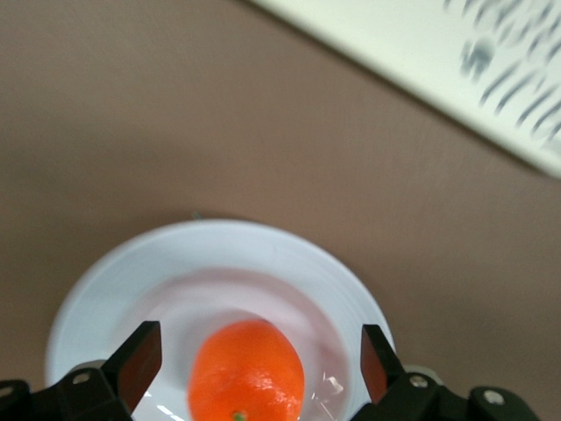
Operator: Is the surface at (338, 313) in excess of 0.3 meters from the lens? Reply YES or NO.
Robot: NO.
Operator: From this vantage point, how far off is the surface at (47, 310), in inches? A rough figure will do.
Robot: About 9 inches.
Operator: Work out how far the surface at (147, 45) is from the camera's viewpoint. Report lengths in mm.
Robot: About 201 millimeters.
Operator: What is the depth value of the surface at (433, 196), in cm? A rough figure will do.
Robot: About 22 centimeters.
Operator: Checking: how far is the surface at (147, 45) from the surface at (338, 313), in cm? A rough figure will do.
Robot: About 20 centimeters.
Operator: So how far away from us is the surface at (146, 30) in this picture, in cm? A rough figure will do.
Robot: About 20 centimeters.
